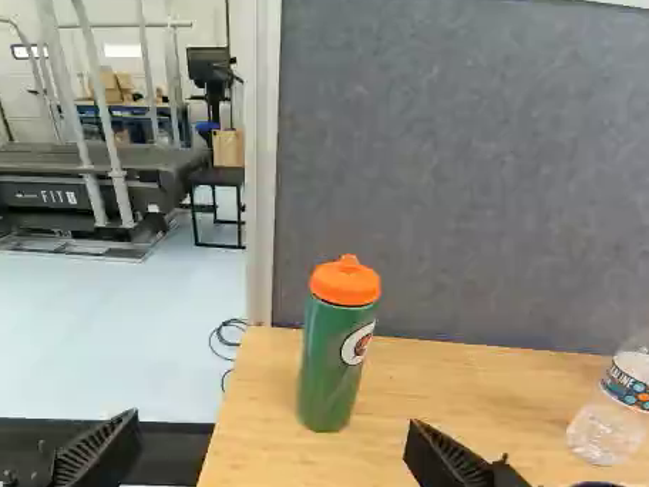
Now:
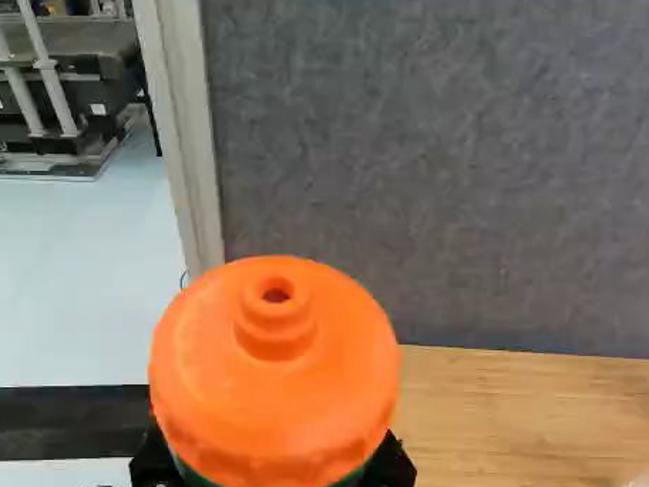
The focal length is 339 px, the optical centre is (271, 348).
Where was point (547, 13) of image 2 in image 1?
[464, 118]
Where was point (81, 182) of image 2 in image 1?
[130, 263]
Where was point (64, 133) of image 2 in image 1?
[123, 224]
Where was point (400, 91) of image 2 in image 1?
[386, 160]
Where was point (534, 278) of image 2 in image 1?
[493, 284]
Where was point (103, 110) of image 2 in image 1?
[157, 209]
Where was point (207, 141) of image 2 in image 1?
[273, 186]
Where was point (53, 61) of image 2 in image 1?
[124, 172]
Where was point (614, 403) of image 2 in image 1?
[571, 378]
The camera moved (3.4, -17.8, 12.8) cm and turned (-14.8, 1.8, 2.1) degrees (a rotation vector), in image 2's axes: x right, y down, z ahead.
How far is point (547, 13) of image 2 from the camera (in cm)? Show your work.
Same point in image 1: (464, 118)
Lens distortion: too large to triangulate
Estimated depth ≈ 22.4 cm
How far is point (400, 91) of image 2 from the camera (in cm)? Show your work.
Same point in image 1: (386, 160)
Lens distortion: small
With the camera's turn undone = (386, 160) rotated by (14.8, -1.8, -2.1) degrees = (387, 21)
Parallax in y = 21 - 91 = -70 px
Pixels from centre = 21 - 348 = -327 px
Depth = (focal length · move down - pixels from centre · move ahead) / parallax = (339 · (-17.8) - (-327) · 12.8) / (-70) = (-6034.2 - (-4185.6)) / (-70) = -1848.6 / (-70) = 26.4 cm
